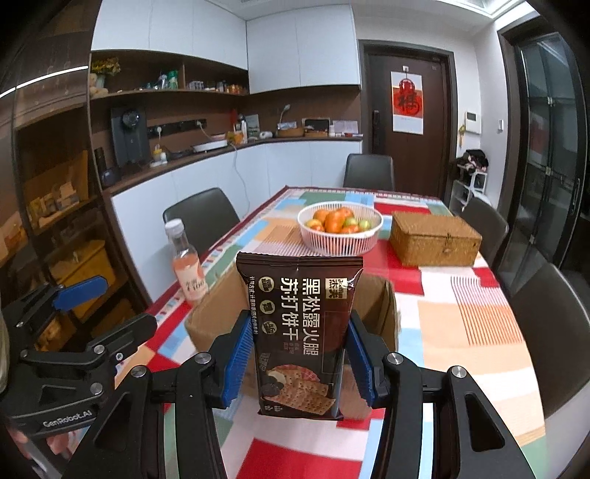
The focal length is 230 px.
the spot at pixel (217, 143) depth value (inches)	52
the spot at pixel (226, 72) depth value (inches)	60
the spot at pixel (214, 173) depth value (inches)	53
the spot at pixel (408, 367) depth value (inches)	3
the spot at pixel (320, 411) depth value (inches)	4
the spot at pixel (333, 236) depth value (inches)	22
